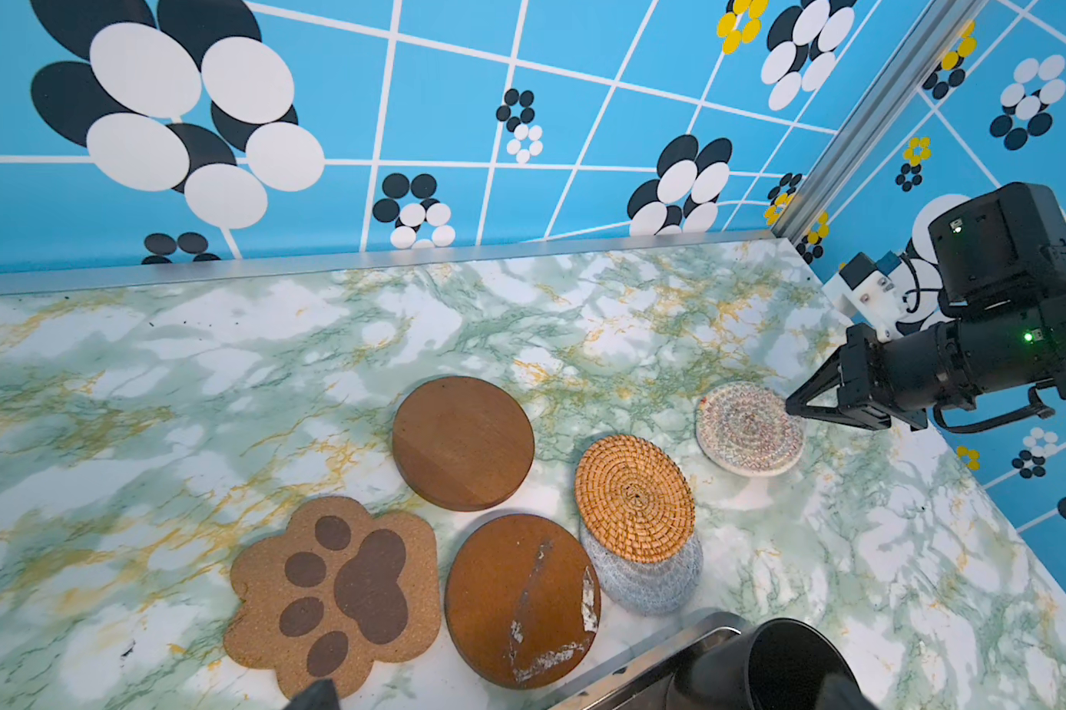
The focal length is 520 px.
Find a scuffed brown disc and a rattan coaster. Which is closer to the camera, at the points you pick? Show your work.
Scuffed brown disc: at (521, 584), depth ~ 35.9 cm
Rattan coaster: at (633, 494), depth ~ 42.7 cm
Depths: 35.9 < 42.7
Answer: scuffed brown disc
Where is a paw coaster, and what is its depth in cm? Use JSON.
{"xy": [336, 587], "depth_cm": 32.2}
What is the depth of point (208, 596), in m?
0.304
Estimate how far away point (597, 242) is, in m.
0.613
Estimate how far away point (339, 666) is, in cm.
30.2
